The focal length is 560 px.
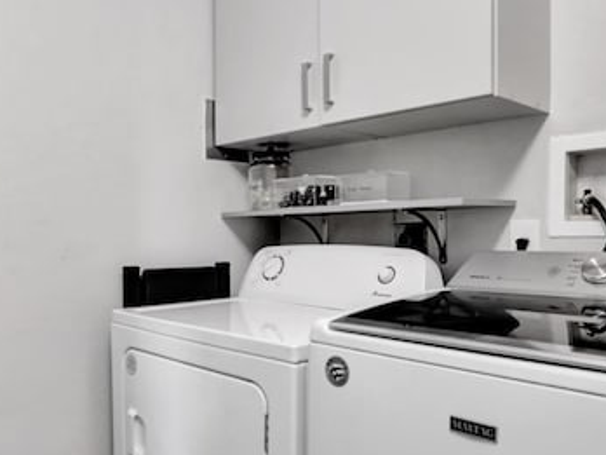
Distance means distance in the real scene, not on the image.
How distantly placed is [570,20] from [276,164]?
1040 millimetres

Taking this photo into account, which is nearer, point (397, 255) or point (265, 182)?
point (397, 255)

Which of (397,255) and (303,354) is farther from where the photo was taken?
(397,255)

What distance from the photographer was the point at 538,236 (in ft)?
5.51

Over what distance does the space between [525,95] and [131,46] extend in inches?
47.7

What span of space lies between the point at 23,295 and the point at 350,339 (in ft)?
3.39

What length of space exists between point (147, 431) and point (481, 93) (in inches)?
49.4

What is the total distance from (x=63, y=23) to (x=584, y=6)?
4.86 ft

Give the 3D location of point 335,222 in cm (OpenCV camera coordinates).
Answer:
(11, -2, 215)

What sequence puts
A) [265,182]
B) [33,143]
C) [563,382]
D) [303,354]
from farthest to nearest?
[265,182] → [33,143] → [303,354] → [563,382]

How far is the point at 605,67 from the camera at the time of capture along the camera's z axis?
5.21 ft

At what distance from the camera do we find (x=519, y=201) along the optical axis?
172 cm

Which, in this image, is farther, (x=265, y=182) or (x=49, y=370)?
(x=265, y=182)

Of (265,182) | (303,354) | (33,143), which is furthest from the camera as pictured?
(265,182)

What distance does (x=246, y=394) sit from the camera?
128 centimetres

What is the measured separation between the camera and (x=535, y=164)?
1.70 metres

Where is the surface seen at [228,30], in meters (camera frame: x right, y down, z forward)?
(-0.27, -0.71, 2.02)

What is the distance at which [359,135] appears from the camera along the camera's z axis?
6.42 feet

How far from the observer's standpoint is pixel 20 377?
1.58m

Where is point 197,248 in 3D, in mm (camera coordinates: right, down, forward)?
(-395, 78, 2041)

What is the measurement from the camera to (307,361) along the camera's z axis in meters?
1.23

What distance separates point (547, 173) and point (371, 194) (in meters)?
0.48

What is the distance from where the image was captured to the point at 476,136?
71.1 inches
